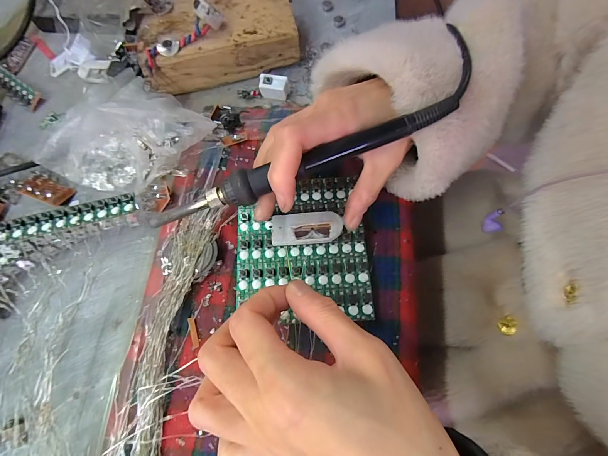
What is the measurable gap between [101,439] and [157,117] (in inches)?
9.11

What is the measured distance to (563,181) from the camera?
19.3cm

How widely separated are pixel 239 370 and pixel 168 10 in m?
0.324

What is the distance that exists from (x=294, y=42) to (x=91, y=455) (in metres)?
0.354

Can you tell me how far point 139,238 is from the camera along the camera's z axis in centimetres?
24.9

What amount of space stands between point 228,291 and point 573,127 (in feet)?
0.842

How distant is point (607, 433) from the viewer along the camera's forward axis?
0.160m

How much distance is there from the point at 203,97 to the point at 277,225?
170mm

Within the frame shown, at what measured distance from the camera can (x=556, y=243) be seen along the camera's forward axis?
19.3 centimetres

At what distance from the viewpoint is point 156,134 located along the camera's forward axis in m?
0.243

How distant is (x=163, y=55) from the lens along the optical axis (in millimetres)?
265

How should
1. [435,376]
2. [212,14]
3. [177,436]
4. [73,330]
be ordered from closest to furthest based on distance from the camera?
[177,436]
[73,330]
[212,14]
[435,376]

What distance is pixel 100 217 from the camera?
0.750 ft

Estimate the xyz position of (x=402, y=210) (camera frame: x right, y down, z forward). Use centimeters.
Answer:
(8.0, -1.4, 24.5)

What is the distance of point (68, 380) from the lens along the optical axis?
0.708 feet

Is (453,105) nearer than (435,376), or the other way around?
(453,105)

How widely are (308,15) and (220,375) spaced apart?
1.193ft

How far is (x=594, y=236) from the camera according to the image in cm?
16.6

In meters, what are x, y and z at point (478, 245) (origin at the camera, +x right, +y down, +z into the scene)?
(0.184, 0.018, 0.320)

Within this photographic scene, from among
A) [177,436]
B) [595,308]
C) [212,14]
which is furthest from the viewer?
[212,14]

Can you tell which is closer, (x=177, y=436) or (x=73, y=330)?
(x=177, y=436)

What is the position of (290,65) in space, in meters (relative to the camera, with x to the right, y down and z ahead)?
(-0.014, -0.163, 0.304)

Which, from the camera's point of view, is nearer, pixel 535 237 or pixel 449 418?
pixel 535 237
